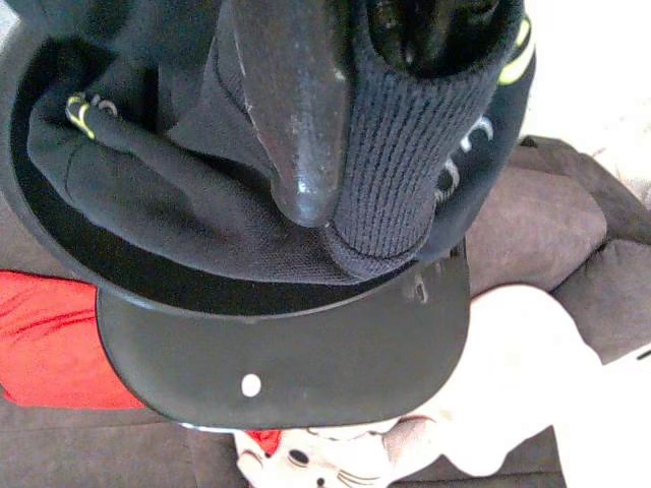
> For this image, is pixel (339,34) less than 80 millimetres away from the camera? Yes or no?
yes
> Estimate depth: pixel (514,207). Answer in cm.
67.5 centimetres
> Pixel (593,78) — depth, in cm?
89.7 centimetres
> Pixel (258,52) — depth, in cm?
6.8 centimetres
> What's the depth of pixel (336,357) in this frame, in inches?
15.0 inches
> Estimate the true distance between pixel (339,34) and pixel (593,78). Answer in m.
1.078 metres
